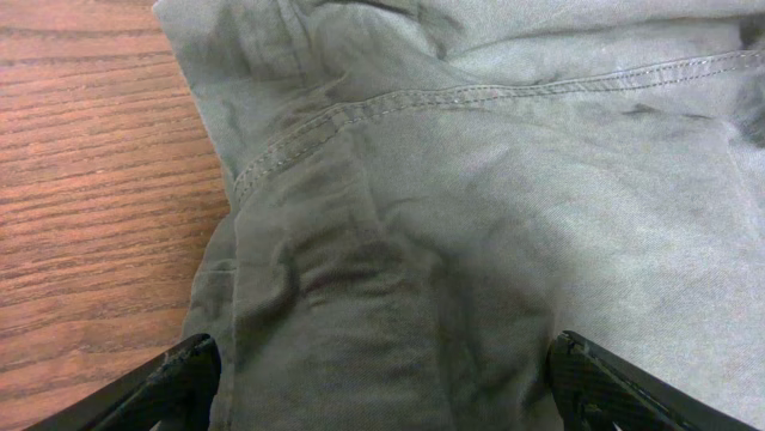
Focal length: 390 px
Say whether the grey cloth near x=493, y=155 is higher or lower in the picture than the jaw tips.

Higher.

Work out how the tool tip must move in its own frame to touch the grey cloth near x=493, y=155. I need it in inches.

Right: 1.4 inches, up: 1.3 inches and forward: 2.0 inches.

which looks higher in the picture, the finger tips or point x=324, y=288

Point x=324, y=288.

